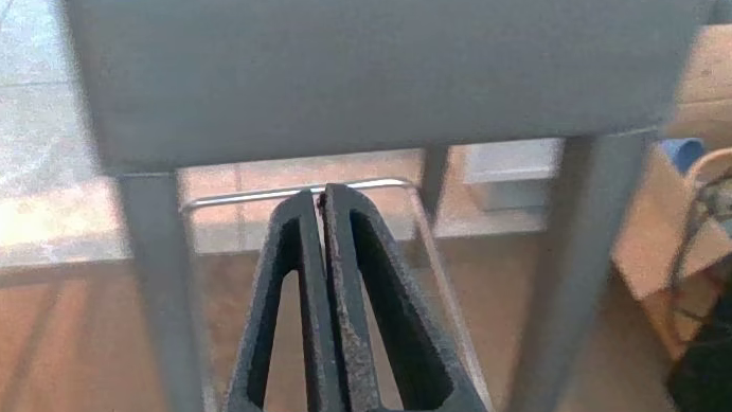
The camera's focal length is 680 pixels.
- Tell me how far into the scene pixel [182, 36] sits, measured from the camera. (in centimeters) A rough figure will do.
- 37 cm
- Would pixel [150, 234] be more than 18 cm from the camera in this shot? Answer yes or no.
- yes
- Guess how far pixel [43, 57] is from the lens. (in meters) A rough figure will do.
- 1.57 m
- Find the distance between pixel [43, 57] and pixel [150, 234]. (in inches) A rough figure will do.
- 53 in
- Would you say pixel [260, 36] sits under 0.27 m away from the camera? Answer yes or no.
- no
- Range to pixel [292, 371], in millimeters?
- 948 mm
